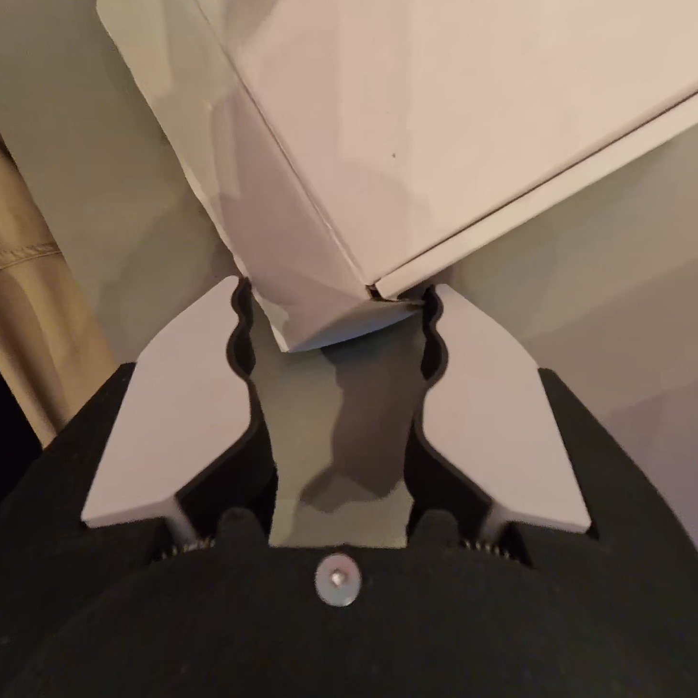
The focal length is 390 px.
Estimate how far from the lens the spot at (149, 55) is.
121 mm
What depth would a depth sensor at the camera report for the box lid seen at (499, 53)?
84 mm
The spot at (177, 430) is how far from the camera?
74 mm
How far is the spot at (558, 348) from where the picture was taken?
142 mm
Is the spot at (263, 50) more remote from the camera than the spot at (255, 576)? Yes or no?
yes
What's the camera depth reading for the spot at (438, 115)?
89 mm
